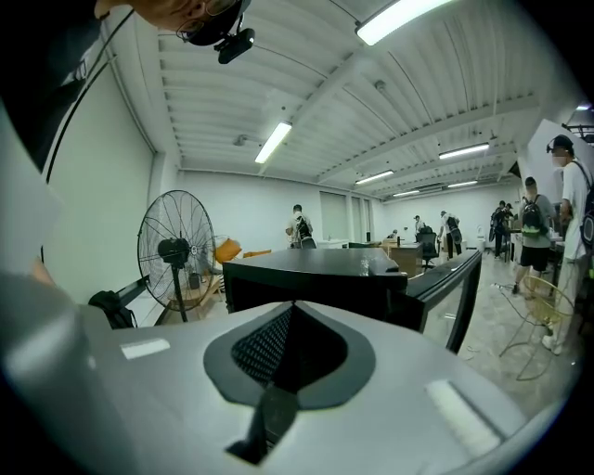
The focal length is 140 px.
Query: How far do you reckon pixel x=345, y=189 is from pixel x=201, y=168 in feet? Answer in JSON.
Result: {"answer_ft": 17.4}
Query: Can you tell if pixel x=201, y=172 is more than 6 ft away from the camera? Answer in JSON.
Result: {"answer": true}
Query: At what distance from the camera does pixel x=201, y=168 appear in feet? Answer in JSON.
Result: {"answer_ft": 10.7}
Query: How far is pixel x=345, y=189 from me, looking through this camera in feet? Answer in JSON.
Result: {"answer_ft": 18.5}
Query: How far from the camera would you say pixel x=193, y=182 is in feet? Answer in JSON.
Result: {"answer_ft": 11.0}
